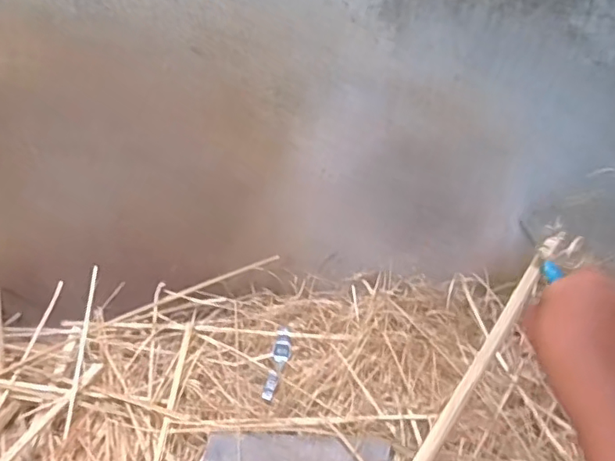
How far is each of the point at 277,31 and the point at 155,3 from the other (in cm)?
19.3

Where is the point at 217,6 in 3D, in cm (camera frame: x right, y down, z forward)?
(-14.0, -34.9, 83.5)

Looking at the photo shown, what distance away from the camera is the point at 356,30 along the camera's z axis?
846 millimetres

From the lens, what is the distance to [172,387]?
3.049ft

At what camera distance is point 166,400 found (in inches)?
36.36

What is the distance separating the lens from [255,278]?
44.48 inches

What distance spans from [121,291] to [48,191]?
250 mm

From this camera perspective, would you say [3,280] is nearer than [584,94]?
No

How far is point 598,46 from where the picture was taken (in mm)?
837

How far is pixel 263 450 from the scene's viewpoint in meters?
0.793

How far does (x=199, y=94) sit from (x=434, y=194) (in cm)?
46.5

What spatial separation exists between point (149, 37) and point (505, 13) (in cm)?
55.2

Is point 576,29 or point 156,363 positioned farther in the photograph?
point 156,363

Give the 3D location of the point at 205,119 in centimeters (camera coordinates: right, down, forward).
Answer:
(-18.1, -19.6, 95.0)

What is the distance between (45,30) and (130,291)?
0.523 metres

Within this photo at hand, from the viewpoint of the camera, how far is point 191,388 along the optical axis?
3.048 ft

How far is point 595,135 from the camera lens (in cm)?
92.0

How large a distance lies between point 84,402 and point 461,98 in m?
0.826

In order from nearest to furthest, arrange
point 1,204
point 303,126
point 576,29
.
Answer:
point 576,29 → point 303,126 → point 1,204

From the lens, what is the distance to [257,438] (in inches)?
31.83

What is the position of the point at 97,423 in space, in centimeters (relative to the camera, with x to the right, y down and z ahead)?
(-35.9, 32.9, 90.6)

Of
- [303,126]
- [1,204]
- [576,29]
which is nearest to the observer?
[576,29]

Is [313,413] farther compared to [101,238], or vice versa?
[101,238]
